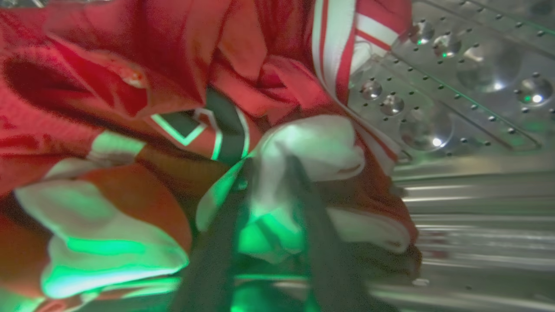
How far away does point (511, 137) sit from the point where this was shot, in cm? Number only.
18.9
How far off is point (511, 137) from point (507, 95), in cm? Number only.
4.0
Work out how far point (511, 56) is from the camera's viewpoint. (Unit: cm) Number only.
19.2
